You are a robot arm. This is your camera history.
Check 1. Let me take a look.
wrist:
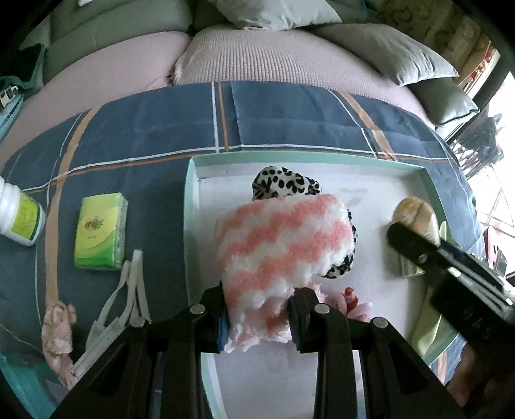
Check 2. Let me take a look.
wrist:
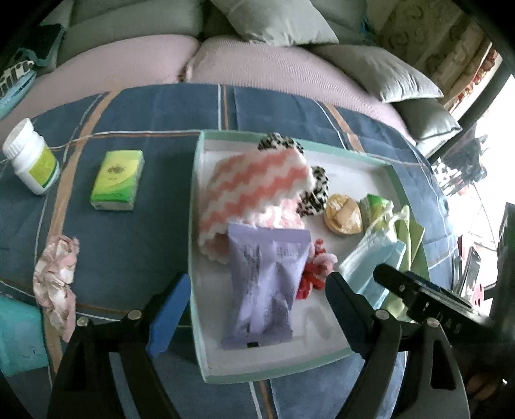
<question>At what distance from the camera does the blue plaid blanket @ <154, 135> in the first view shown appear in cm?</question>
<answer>The depth at the blue plaid blanket @ <154, 135> in the first view shown is 18.5 centimeters.</answer>
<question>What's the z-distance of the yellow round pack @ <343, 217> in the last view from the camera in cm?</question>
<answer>The yellow round pack @ <343, 217> in the last view is at a depth of 20.0 centimeters.</answer>
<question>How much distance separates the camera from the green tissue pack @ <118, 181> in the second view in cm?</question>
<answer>The range from the camera to the green tissue pack @ <118, 181> in the second view is 15.4 centimeters.</answer>
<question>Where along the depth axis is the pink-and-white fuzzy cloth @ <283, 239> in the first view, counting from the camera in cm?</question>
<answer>The depth at the pink-and-white fuzzy cloth @ <283, 239> in the first view is 8.7 centimeters.</answer>
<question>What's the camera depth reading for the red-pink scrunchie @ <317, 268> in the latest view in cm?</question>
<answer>From where the picture was taken, the red-pink scrunchie @ <317, 268> in the latest view is about 16.5 centimeters away.</answer>
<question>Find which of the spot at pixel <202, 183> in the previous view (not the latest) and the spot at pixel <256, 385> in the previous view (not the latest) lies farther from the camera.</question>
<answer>When the spot at pixel <202, 183> in the previous view (not the latest) and the spot at pixel <256, 385> in the previous view (not the latest) are compared by camera distance, the farther is the spot at pixel <202, 183> in the previous view (not the latest).</answer>
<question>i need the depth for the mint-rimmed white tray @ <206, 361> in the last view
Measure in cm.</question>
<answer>The depth at the mint-rimmed white tray @ <206, 361> in the last view is 13.1 centimeters.</answer>
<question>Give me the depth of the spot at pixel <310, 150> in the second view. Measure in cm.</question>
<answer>The spot at pixel <310, 150> in the second view appears at a camera distance of 23.6 centimeters.</answer>
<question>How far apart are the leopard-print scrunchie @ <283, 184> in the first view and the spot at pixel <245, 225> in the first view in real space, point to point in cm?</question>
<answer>The distance from the leopard-print scrunchie @ <283, 184> in the first view to the spot at pixel <245, 225> in the first view is 4.3 centimeters.</answer>
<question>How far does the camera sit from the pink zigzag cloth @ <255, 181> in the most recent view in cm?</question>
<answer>In camera coordinates, the pink zigzag cloth @ <255, 181> in the most recent view has a depth of 13.3 centimeters.</answer>
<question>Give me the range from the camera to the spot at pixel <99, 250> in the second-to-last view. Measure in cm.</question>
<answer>Measured from the camera, the spot at pixel <99, 250> in the second-to-last view is 11.8 centimeters away.</answer>
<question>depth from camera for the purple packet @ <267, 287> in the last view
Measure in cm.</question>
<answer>The purple packet @ <267, 287> in the last view is at a depth of 13.7 centimeters.</answer>
